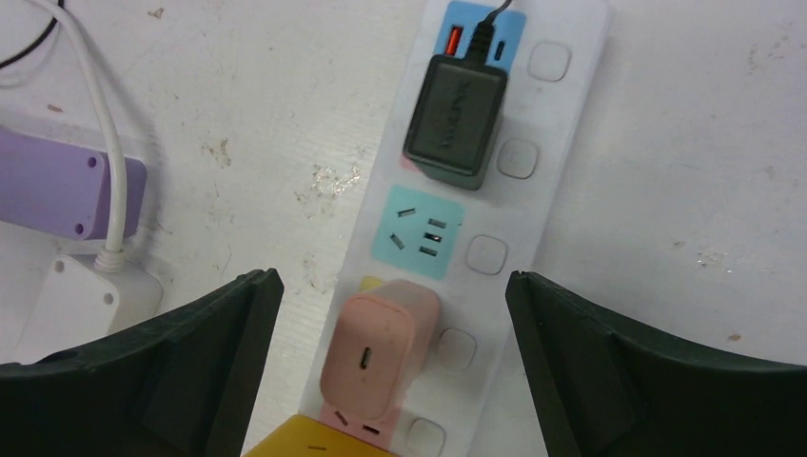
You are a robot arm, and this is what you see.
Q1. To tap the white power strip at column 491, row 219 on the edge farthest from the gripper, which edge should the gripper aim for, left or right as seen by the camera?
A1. right

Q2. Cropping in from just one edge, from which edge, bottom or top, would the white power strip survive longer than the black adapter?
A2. top

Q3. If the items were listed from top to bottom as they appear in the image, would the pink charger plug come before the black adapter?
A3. no

